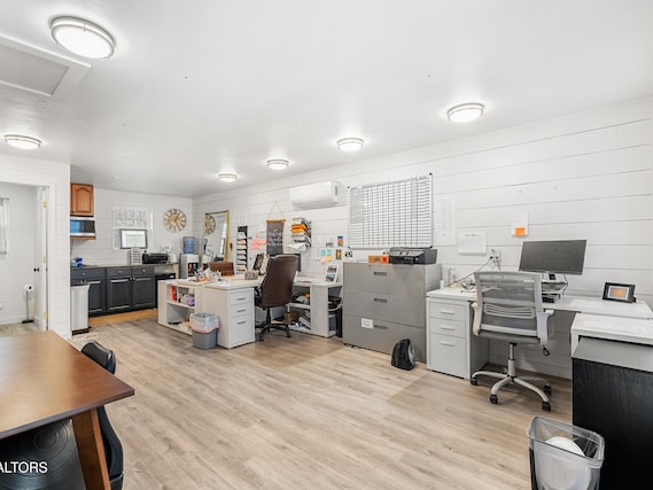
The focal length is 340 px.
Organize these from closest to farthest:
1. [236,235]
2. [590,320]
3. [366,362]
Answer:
[590,320] < [366,362] < [236,235]

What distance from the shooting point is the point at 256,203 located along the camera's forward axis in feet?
20.5

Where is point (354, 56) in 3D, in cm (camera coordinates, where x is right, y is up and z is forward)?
(17, 120, 217)

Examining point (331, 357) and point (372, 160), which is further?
point (372, 160)

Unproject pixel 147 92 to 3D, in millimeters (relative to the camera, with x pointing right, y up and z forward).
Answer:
(-1383, 1176, 2551)

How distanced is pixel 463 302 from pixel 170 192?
619cm

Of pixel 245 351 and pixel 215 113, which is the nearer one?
pixel 215 113

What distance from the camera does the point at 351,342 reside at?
167 inches

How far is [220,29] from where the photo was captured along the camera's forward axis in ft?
6.08

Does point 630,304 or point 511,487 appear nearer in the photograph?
point 511,487

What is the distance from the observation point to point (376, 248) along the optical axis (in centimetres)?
465

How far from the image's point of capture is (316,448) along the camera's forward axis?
214 centimetres

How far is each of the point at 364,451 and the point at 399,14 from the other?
250 cm

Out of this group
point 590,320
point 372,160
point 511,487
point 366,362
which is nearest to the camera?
point 511,487

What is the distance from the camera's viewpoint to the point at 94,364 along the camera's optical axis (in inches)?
56.7

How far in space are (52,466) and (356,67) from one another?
257cm

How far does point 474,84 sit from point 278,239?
12.8 ft

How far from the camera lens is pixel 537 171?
11.2 ft

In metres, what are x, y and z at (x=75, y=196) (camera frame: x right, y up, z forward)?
(-4.25, 0.81, 5.53)

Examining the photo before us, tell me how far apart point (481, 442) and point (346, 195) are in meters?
3.47

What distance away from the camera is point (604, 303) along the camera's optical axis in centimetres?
284

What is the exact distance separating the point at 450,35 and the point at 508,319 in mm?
2135

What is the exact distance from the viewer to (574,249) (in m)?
2.92
